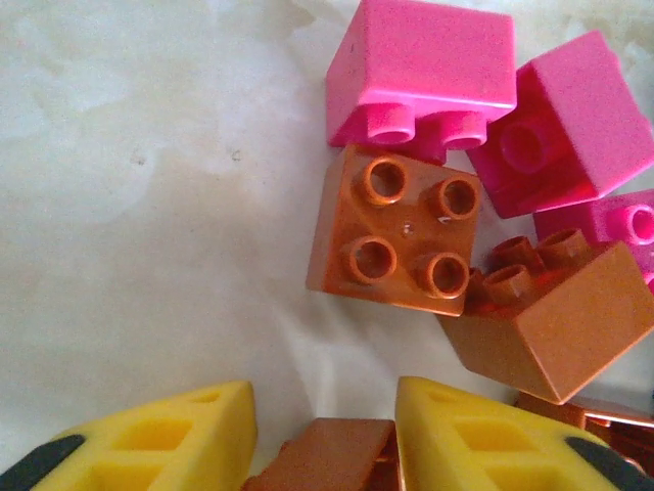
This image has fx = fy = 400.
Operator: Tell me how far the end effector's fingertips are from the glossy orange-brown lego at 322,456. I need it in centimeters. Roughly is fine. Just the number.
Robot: 2
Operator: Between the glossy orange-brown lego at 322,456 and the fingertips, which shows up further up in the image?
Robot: the fingertips
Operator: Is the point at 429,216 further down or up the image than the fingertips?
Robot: up
